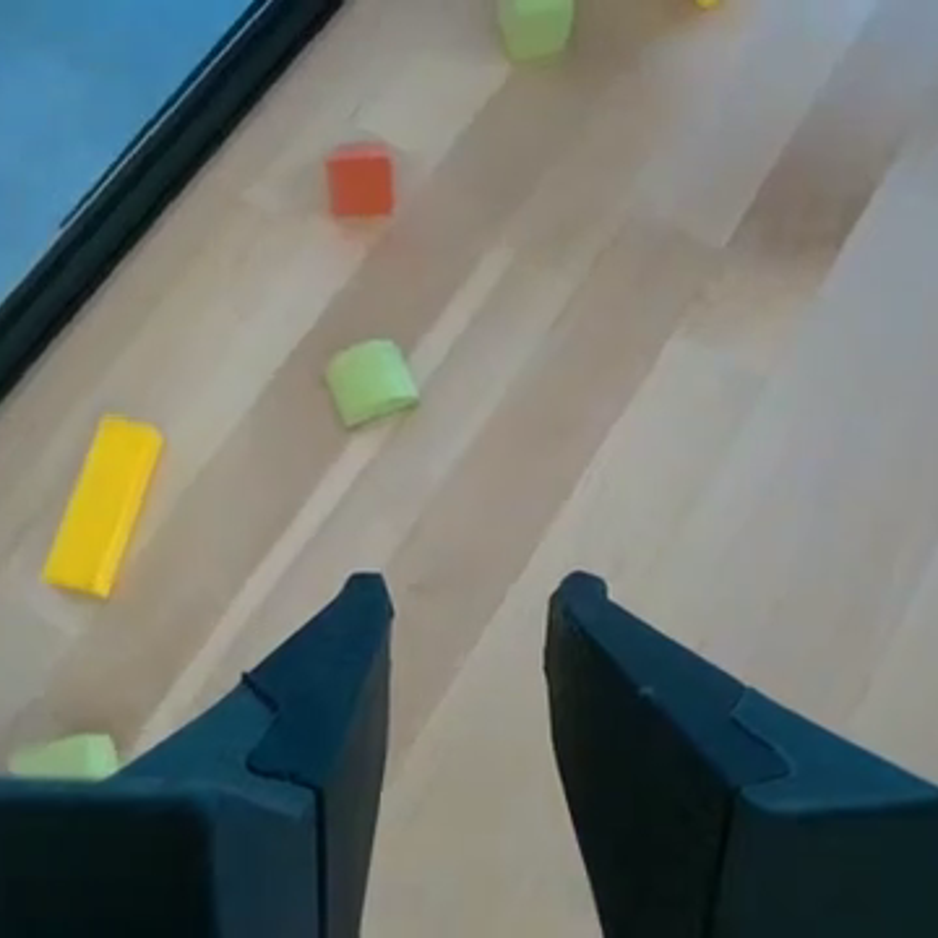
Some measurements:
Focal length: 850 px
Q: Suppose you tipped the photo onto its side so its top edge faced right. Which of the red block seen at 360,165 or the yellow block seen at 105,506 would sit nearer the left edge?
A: The yellow block.
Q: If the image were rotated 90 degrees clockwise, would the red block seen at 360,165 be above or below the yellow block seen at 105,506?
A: Below.
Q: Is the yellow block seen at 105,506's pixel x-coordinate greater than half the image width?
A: No.
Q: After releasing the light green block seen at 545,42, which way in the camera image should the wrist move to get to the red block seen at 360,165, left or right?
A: Left.
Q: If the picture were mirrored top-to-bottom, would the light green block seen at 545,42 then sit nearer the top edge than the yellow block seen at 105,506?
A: No.
